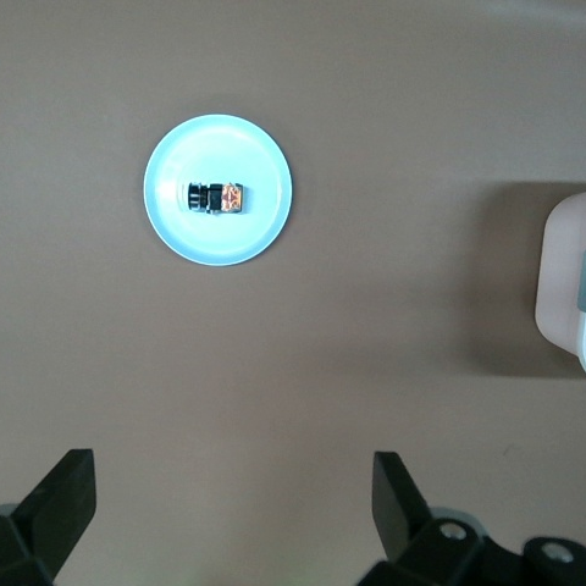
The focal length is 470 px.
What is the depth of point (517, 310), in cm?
62.2
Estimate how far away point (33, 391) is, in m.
0.648
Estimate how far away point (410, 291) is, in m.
0.621
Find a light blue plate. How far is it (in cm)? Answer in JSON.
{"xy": [215, 147], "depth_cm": 59.4}
